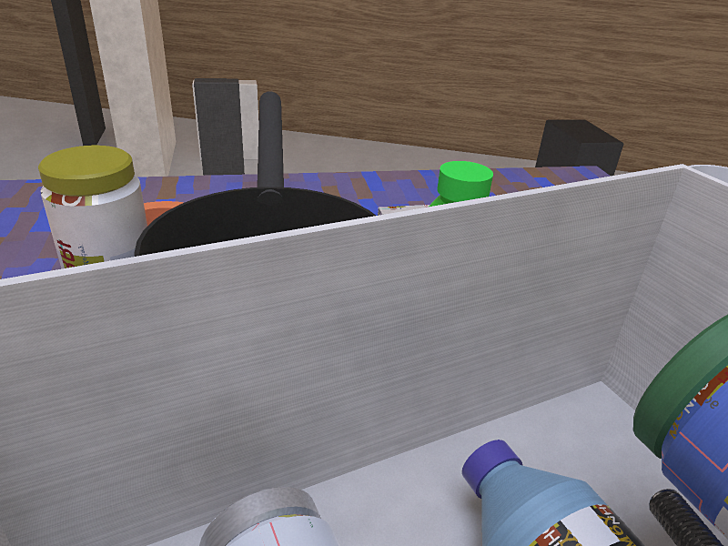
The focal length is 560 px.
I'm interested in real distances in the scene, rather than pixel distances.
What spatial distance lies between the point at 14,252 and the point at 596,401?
515 mm

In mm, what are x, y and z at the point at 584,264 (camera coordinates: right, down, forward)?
(130, -5, 329)

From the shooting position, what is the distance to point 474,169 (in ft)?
1.048

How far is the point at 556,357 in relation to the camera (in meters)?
0.369

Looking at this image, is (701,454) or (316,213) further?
(316,213)

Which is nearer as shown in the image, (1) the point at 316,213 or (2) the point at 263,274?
(2) the point at 263,274

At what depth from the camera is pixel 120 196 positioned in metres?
0.387

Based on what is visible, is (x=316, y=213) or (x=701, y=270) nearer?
(x=701, y=270)

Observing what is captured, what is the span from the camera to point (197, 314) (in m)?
0.230

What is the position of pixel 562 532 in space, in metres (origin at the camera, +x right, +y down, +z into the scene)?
(0.085, 0.111, 0.239)

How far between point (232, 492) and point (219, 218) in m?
0.219

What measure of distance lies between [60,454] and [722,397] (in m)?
0.257

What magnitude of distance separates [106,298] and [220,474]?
0.123 meters

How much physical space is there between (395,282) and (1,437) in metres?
0.175

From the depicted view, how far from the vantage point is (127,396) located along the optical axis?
0.235m

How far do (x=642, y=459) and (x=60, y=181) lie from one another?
415 millimetres

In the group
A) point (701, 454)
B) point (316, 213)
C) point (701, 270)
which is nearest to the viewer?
point (701, 454)

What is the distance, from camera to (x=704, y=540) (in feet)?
0.762

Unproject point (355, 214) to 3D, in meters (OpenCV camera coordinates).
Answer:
(-0.007, -0.045, 0.431)

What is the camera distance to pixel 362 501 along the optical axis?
0.317 metres

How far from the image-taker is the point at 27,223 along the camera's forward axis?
566mm

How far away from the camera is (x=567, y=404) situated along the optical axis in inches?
15.40

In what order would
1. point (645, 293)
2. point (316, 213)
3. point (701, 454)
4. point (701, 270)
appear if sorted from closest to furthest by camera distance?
1. point (701, 454)
2. point (701, 270)
3. point (645, 293)
4. point (316, 213)
